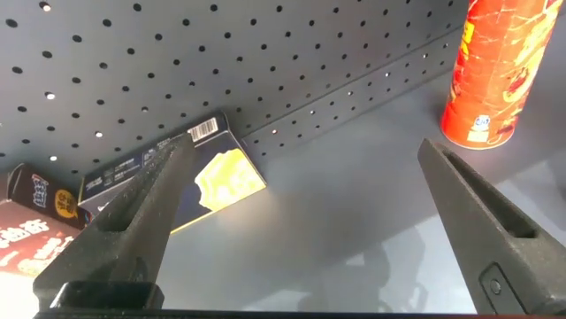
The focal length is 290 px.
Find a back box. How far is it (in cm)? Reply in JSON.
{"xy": [199, 173], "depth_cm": 29.1}
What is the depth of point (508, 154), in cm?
28.6
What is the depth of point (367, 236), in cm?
27.6
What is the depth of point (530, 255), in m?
0.072
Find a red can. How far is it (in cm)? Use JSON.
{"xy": [490, 80], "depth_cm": 23.1}
